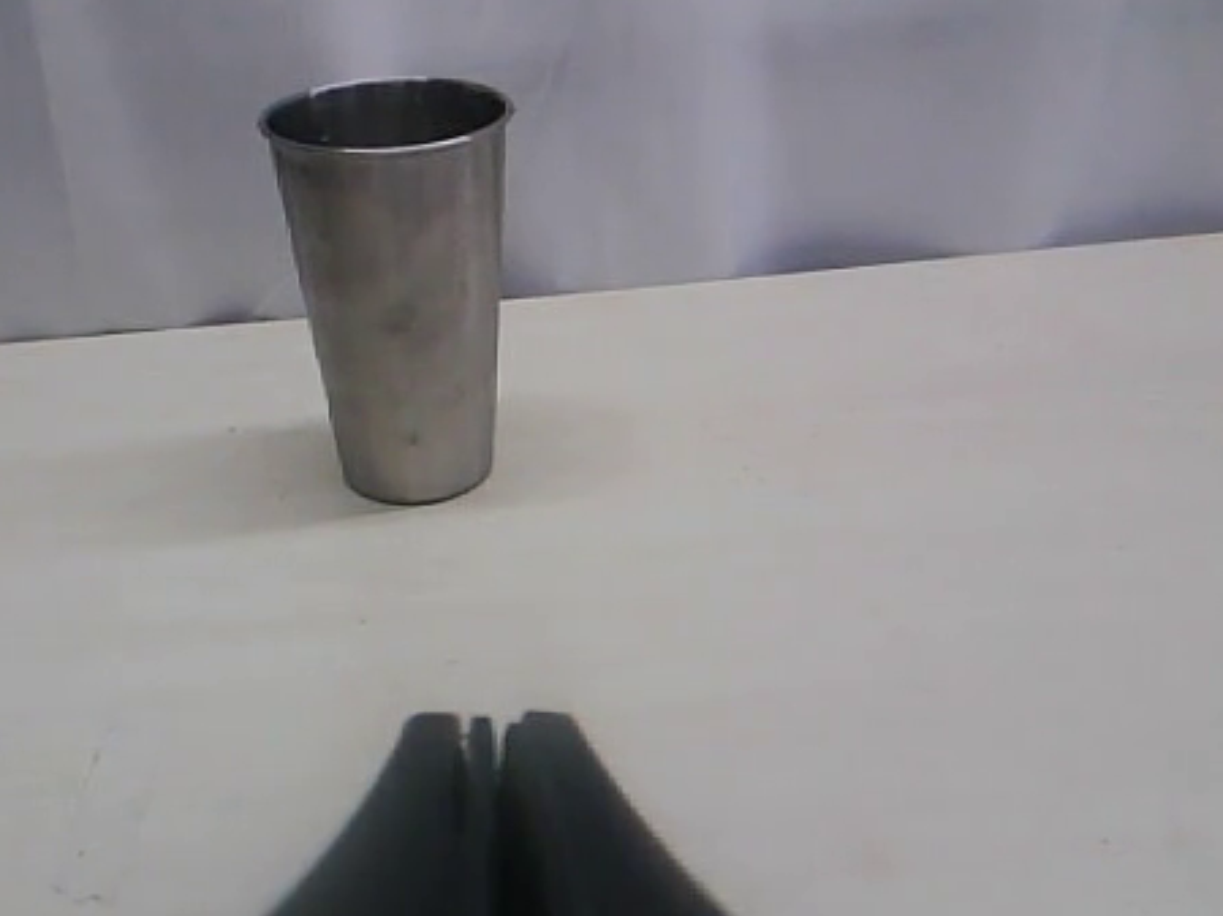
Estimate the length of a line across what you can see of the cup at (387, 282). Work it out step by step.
True size ≈ 16.0 cm
Opposite edges: (387, 80), (387, 501)
Size in pixels = 501 - 80 = 421 px
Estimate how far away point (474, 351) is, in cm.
49.1
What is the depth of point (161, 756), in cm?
40.1
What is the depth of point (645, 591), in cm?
45.9
